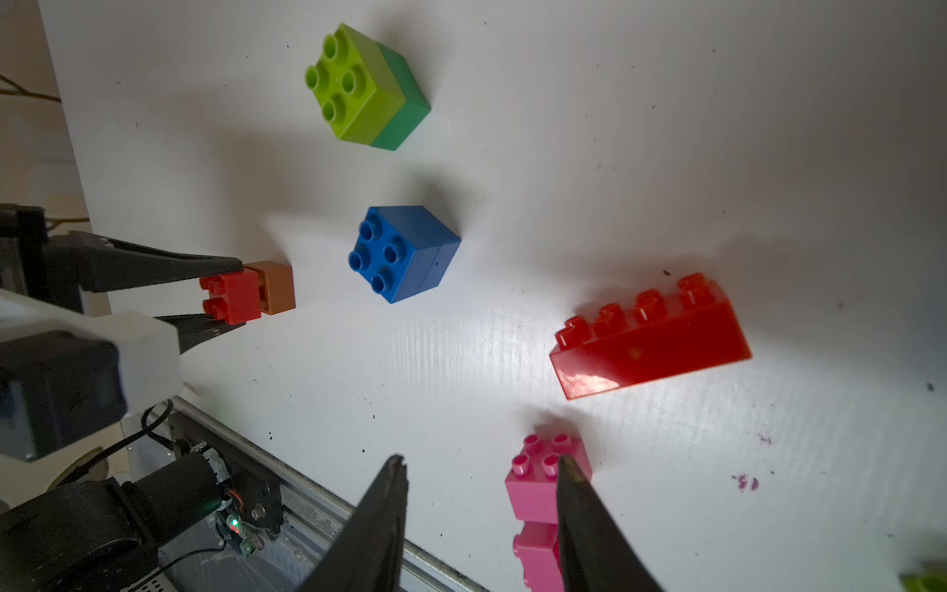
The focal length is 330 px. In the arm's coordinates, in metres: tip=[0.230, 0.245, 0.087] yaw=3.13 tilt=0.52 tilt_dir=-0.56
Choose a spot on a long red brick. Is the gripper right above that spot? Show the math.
Long red brick: at (651, 353)
Going straight down, the gripper lands at: (554, 368)
Gap right in the picture: about 0.041 m
Gap up in the picture: about 0.025 m
Picture right, in the arm's axes = (cos(yaw), sin(yaw)) = (cos(3.13), sin(3.13)) = (-1.000, 0.012)
Picture up, in the arm's axes = (-sin(yaw), cos(yaw)) = (-0.012, -1.000)
Move = gap right * picture right + gap up * picture up = 0.041 * (-1.000, 0.012) + 0.025 * (-0.012, -1.000) = (-0.041, -0.025) m
Goal = tip + move = (0.230, 0.245) + (-0.041, -0.025) = (0.189, 0.220) m
Distance to move = sqrt((-0.041)^2 + (-0.025)^2) = 0.048 m
Lined up (within 0.02 m)? 0.048 >= 0.02, so no
